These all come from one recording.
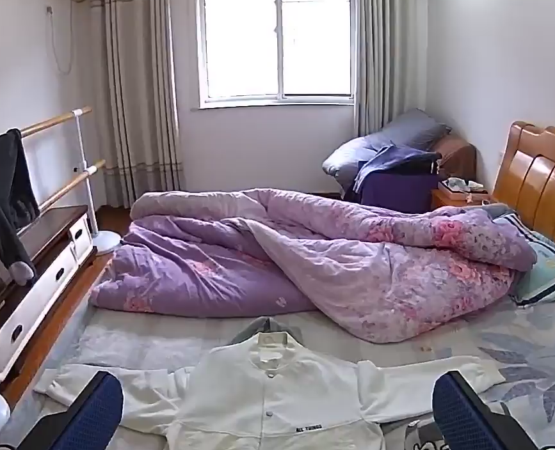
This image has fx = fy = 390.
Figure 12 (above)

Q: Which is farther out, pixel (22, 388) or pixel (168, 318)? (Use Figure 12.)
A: Pixel (22, 388).
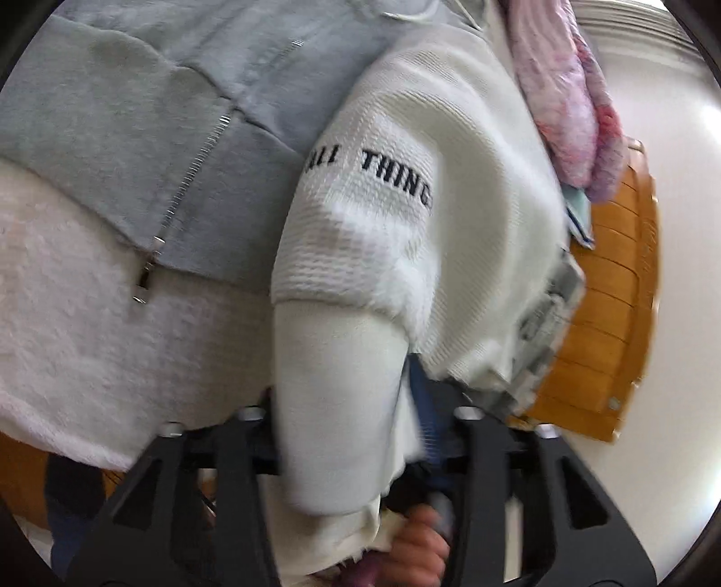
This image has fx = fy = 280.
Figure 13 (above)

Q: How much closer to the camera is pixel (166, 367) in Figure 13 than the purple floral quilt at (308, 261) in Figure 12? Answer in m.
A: 1.24 meters.
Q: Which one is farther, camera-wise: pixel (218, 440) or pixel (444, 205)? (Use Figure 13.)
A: Pixel (444, 205).
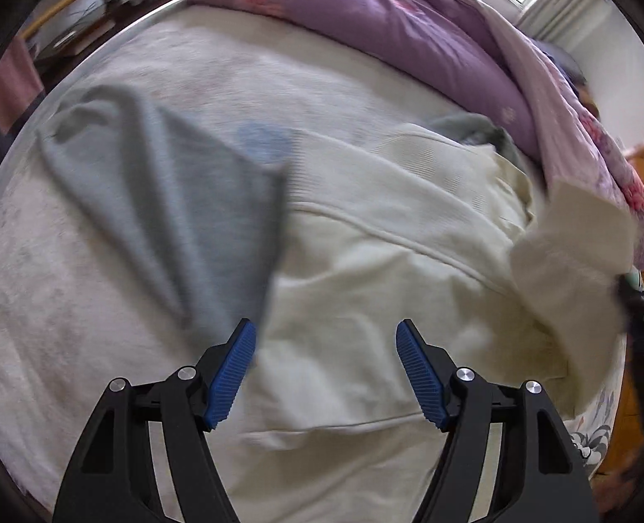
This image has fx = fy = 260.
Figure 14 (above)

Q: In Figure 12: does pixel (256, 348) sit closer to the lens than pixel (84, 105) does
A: Yes.
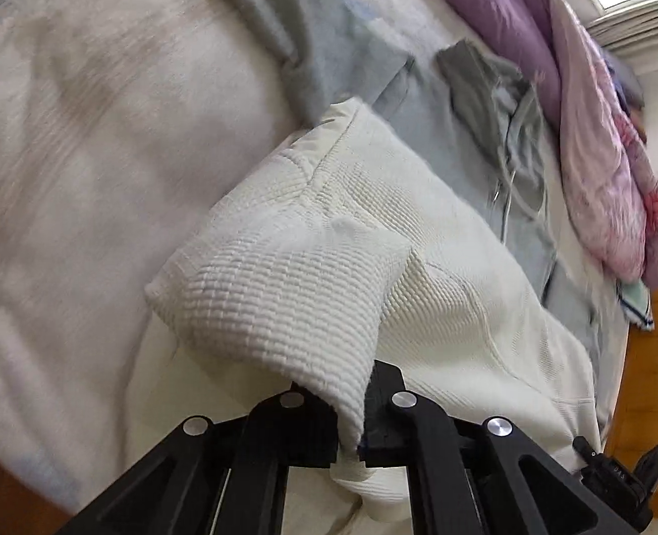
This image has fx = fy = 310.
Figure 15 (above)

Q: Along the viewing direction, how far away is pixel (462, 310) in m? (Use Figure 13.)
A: 0.15 meters.
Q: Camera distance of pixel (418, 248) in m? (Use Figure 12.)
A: 1.44 meters.
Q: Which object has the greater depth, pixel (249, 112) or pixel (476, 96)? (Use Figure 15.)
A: Pixel (476, 96).
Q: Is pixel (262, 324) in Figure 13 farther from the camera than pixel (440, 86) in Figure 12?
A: No.
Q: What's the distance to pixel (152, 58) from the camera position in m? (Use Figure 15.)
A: 0.18 meters.
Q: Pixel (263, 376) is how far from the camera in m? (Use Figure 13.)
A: 0.17 meters.
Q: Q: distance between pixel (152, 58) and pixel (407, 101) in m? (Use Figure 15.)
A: 0.26 meters.
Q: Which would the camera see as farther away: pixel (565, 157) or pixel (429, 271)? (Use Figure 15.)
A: Pixel (565, 157).
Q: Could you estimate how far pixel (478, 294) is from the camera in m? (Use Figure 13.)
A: 0.15 meters.
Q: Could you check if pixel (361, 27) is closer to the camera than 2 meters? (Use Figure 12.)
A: No.
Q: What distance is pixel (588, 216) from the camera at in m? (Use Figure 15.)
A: 0.55 meters.
